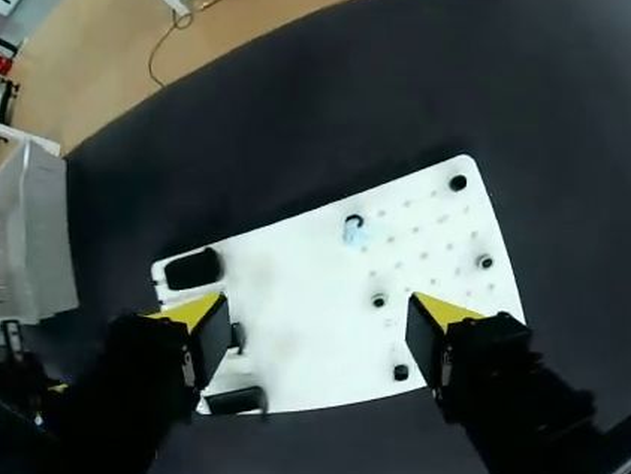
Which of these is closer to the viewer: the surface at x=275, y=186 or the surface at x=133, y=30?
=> surface at x=275, y=186
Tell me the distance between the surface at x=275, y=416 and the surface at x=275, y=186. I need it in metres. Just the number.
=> 0.207
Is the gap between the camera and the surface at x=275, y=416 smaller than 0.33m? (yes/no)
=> Yes.
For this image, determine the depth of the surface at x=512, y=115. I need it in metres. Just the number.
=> 0.204
